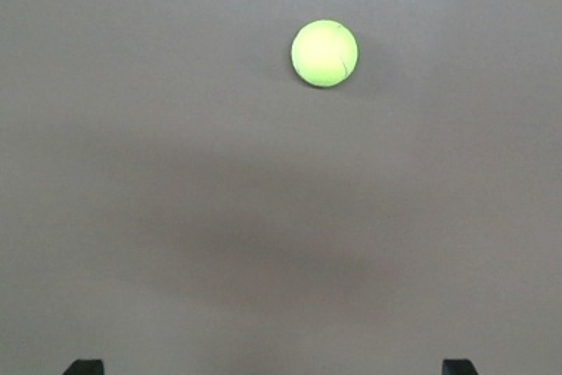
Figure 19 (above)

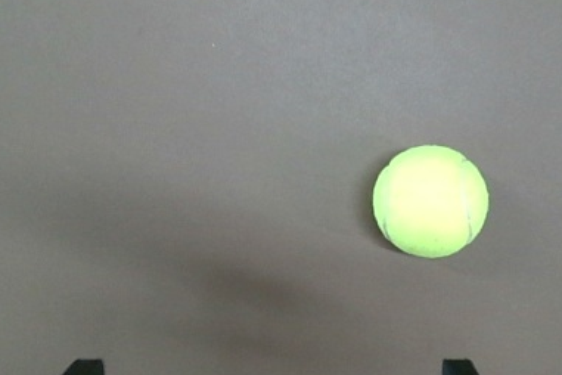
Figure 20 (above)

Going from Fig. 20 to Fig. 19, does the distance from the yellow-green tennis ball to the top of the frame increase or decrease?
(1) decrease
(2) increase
(1) decrease
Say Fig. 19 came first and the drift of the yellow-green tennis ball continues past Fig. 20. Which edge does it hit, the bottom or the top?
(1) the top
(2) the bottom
(2) the bottom
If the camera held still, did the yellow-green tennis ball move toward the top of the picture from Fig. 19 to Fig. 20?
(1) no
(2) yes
(1) no
